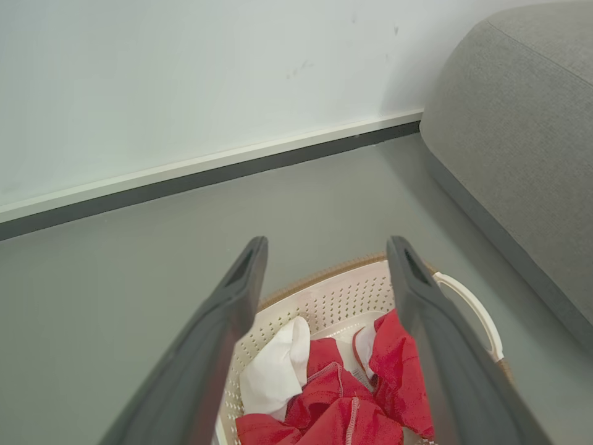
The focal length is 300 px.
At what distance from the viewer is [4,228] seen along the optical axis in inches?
20.31

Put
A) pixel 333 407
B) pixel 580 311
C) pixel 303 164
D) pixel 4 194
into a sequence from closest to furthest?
pixel 333 407, pixel 580 311, pixel 4 194, pixel 303 164

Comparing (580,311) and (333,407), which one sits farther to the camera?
(580,311)

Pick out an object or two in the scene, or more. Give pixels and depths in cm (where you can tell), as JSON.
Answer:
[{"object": "cream basket", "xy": [467, 306]}, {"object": "light grey seat", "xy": [577, 155], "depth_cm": 31.6}]

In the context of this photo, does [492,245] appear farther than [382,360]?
Yes

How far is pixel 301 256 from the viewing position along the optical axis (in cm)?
52.7

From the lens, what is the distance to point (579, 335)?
38.0 cm

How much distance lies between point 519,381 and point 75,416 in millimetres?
620

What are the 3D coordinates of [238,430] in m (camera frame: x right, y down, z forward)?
(-0.059, 0.210, 0.289)

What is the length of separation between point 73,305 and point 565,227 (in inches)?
28.11

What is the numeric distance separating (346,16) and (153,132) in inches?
14.40

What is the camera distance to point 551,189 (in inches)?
13.71

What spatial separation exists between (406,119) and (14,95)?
26.78 inches

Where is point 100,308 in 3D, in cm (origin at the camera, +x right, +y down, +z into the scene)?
(-30.3, 13.3, 47.0)

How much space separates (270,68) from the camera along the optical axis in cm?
49.7

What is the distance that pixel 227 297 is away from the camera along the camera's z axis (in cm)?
8.3

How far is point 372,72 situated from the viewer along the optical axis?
56.7cm

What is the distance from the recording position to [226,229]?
0.561 meters
